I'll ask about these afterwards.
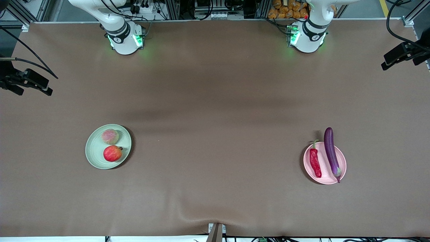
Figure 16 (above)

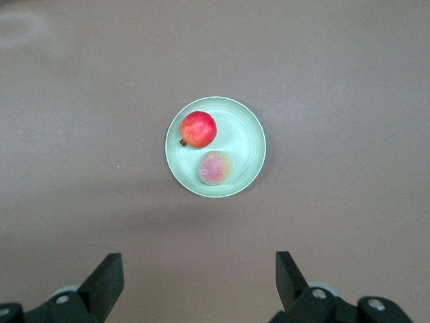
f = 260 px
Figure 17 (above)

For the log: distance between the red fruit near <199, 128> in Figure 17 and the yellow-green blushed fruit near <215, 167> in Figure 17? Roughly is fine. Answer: around 0.09 m
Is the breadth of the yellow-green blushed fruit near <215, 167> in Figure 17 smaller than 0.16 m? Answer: yes
